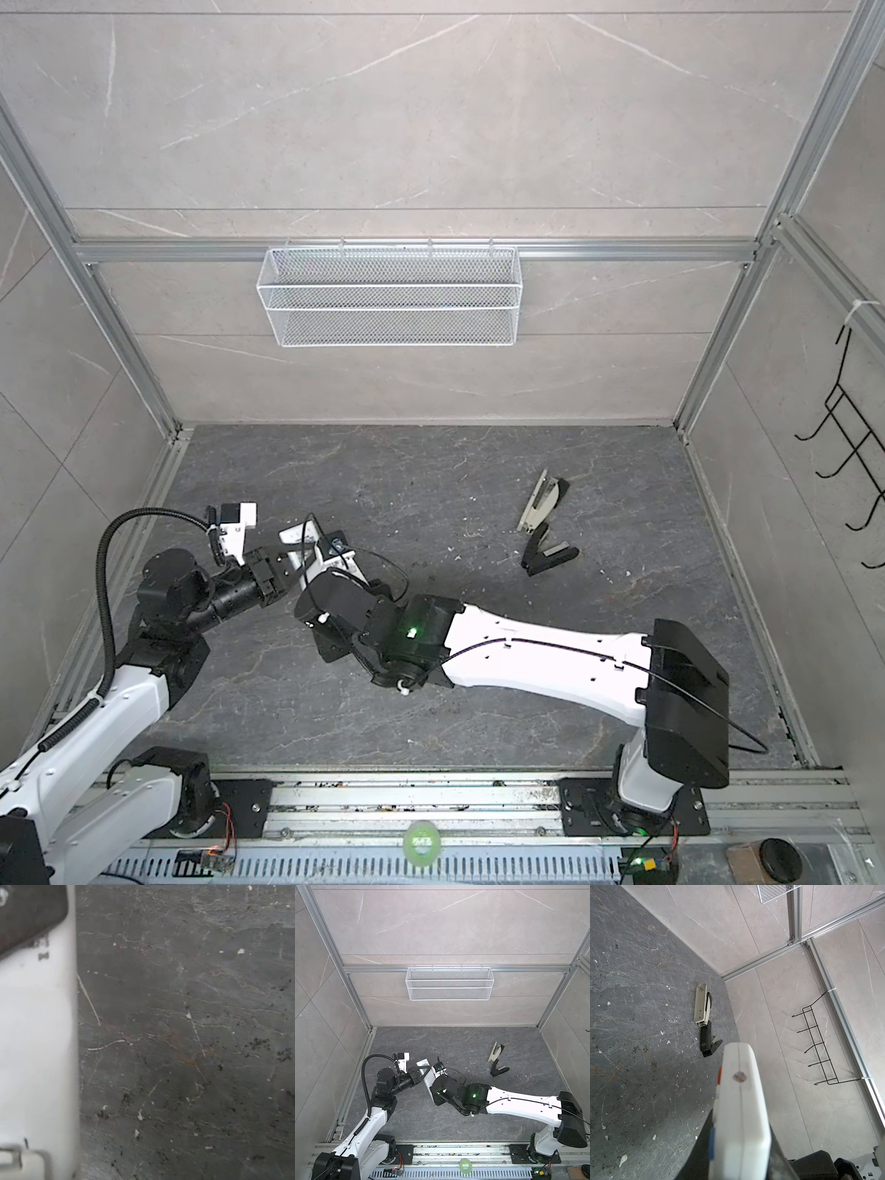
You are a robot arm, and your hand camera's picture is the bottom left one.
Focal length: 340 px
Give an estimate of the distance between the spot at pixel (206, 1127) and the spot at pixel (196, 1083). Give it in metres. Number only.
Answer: 0.033
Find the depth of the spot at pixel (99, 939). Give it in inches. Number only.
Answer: 13.5
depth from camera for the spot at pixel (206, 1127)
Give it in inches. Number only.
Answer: 11.9
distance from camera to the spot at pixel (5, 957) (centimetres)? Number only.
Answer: 8.3
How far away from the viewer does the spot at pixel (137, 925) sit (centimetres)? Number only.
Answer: 35.5
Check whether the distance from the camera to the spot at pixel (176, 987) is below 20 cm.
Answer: no
